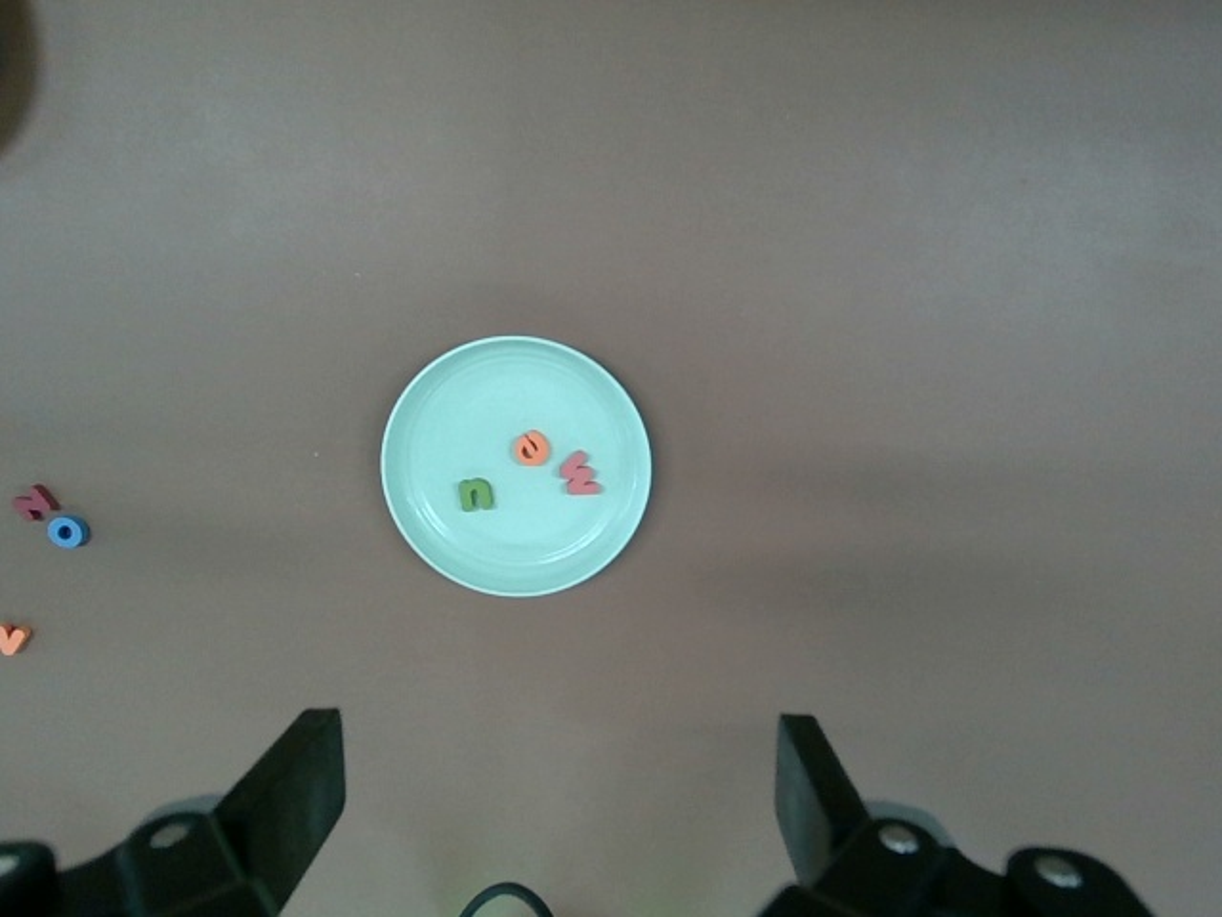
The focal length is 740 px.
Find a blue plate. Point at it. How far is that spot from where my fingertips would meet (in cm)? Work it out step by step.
Where the fingertips would meet: pixel (567, 730), depth ≈ 16.4 cm
Blue plate: pixel (493, 390), depth ≈ 54.8 cm
Ahead = object depth − fingertip depth = 54.8 − 16.4 = 38.4 cm
Right of the fingertips ≈ -8.0 cm
Down from the fingertips ≈ -11.2 cm
Distance = √(ahead² + right² + down²) = √(38.4² + (-8.0)² + (-11.2)²) = 40.8 cm
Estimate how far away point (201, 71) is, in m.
0.500
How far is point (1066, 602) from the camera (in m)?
0.605
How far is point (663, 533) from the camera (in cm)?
58.4
